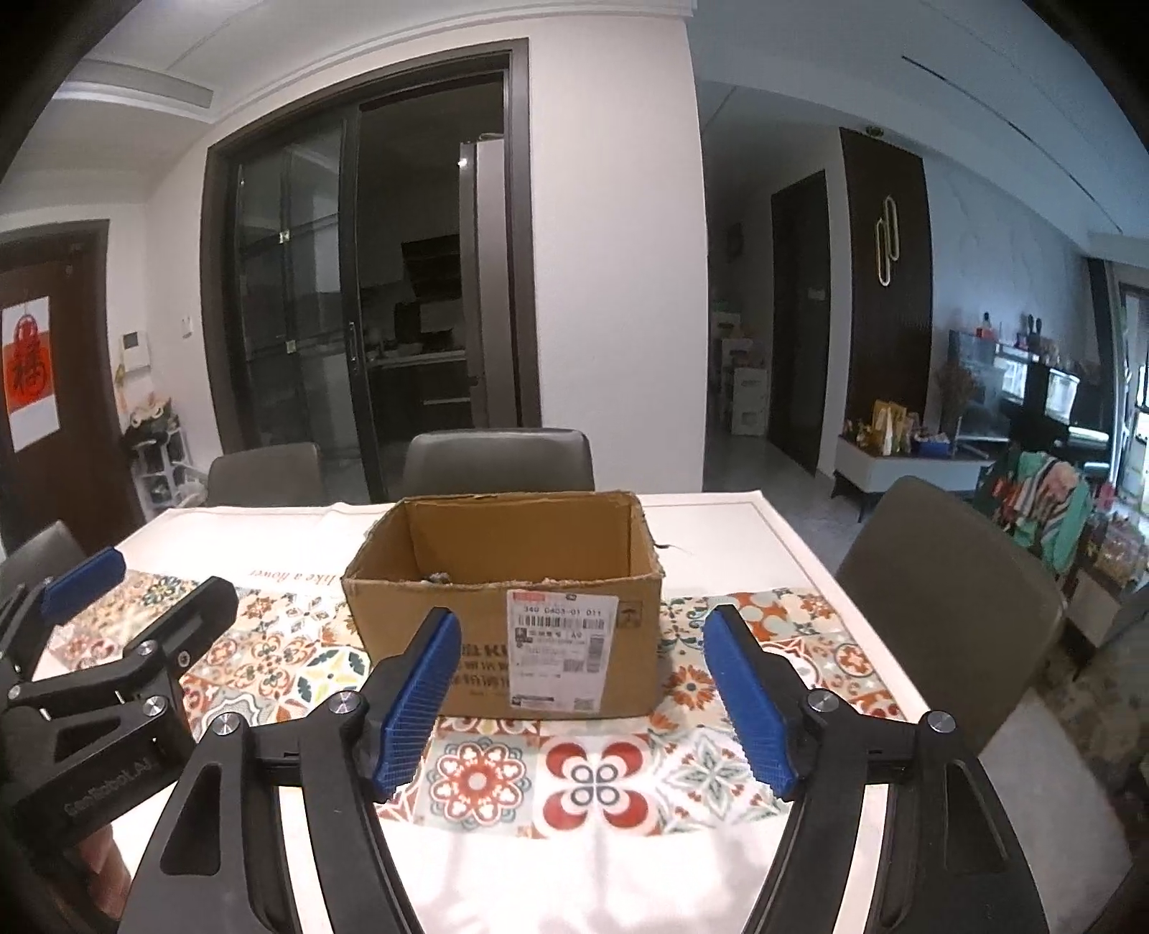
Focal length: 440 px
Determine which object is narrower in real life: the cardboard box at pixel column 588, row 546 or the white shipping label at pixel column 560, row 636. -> the white shipping label
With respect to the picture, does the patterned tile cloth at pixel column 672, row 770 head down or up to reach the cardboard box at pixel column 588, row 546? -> up
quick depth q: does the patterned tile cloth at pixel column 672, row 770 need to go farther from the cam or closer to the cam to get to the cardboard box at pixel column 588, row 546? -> farther
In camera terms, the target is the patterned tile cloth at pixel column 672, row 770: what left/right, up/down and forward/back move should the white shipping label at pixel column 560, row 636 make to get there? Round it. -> 8 cm to the right, then 11 cm down, then 1 cm back
